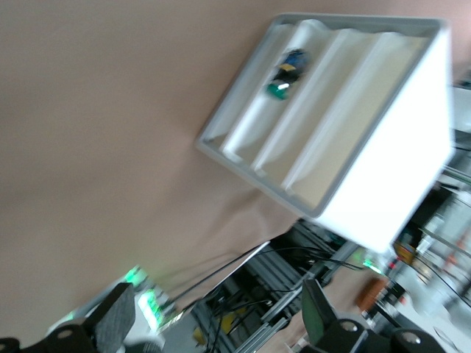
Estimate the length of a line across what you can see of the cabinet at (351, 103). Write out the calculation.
Real span ≈ 28.5 cm
Endpoints: (287, 204), (407, 18)
Span in pixels = √((407 - 287)² + (204 - 18)²) = 221 px
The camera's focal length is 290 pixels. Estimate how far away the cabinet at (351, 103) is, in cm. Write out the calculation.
Depth = focal length · real span / span in pixels = 290 · 28.5 / 221 = 37.4 cm
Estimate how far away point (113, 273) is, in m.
0.563
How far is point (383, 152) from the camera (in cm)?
38.4
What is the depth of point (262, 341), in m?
1.287
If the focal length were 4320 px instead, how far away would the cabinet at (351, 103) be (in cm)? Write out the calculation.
Depth = focal length · real span / span in pixels = 4320 · 28.5 / 221 = 557.1 cm
